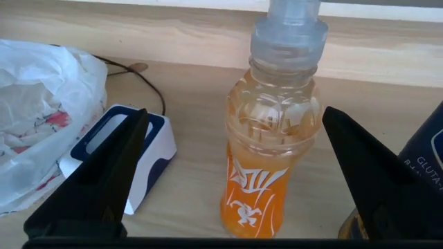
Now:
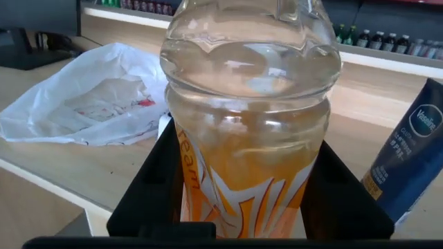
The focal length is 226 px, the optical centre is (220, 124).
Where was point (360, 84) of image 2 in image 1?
[334, 34]
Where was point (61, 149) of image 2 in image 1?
out of view
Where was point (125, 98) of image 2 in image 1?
[26, 115]
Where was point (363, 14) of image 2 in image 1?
out of view
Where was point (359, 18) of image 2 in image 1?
out of view
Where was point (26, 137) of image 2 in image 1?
out of view
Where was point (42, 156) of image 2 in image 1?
out of view
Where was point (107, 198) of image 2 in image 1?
out of view
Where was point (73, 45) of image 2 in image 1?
out of view
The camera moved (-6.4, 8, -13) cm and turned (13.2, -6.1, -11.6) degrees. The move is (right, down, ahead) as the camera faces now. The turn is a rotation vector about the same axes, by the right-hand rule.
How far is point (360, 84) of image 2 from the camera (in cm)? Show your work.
In image 1: (334, 34)
Lens distortion: small
Corrected for the turn = (334, 34) rotated by (-13.2, 6.1, 11.6) degrees = (370, 113)
Parallax in y = 113 - 84 = 29 px
Pixels from centre = 113 - 124 = -11 px
Depth = (focal length * move down - pixels from centre * move ahead) / parallax = (226 * 8 - (-11) * (-13)) / 29 = (1808 - 143) / 29 = 1665 / 29 = 57.4 cm
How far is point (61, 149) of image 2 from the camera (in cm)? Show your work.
In image 1: out of view, so can't triangulate
Estimated depth: about 37.5 cm
